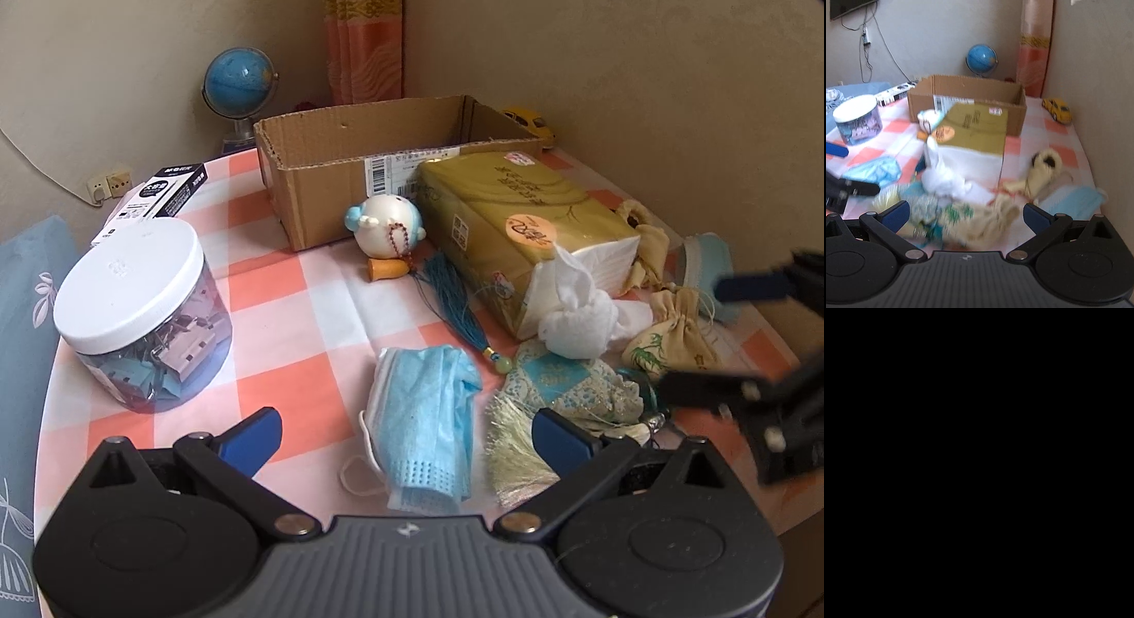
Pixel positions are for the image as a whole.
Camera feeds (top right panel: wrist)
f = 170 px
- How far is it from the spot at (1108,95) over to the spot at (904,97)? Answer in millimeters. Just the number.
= 513
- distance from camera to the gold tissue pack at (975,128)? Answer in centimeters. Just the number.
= 23
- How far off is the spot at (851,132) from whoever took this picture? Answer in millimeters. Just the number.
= 275
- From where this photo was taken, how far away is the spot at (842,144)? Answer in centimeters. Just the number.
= 29
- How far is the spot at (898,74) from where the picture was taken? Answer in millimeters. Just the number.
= 1356
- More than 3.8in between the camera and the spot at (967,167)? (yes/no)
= yes
